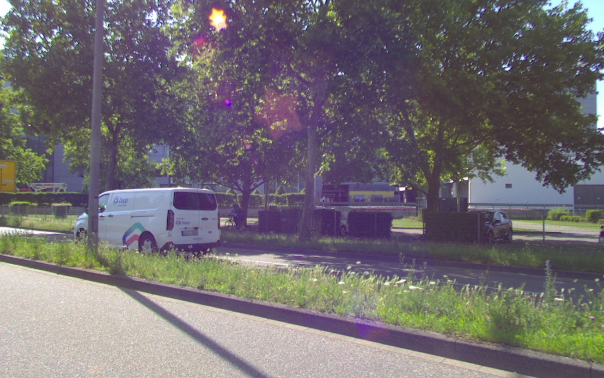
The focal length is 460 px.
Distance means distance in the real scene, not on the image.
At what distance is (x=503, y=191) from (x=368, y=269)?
60779 mm

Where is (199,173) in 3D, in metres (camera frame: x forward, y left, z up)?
(38.09, 8.57, 1.24)

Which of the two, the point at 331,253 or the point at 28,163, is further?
the point at 28,163

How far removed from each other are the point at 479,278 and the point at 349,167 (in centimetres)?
1731

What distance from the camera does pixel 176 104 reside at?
30357 mm

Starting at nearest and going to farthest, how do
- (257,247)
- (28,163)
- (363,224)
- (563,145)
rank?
(257,247), (563,145), (363,224), (28,163)

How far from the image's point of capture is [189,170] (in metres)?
32.6

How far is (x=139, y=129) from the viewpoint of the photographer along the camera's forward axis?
22.8m

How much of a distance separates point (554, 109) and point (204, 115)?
24.0m

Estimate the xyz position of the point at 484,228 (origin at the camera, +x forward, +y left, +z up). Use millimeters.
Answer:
(21336, -8091, -1730)

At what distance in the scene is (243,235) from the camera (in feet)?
40.6

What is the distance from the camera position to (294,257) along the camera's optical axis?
1428cm

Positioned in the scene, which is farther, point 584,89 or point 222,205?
point 584,89

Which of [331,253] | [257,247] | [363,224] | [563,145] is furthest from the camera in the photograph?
[363,224]

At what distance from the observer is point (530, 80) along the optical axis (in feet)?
64.0

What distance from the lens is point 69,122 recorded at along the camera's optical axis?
849 inches

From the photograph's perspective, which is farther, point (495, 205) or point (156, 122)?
point (495, 205)

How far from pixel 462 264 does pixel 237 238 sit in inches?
229

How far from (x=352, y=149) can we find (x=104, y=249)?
16385 mm

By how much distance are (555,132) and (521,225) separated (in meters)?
4.63

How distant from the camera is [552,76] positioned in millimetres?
20130

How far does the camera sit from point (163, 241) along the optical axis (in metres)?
11.4

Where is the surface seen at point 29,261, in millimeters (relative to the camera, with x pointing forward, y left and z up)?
(9923, 6124, -1582)
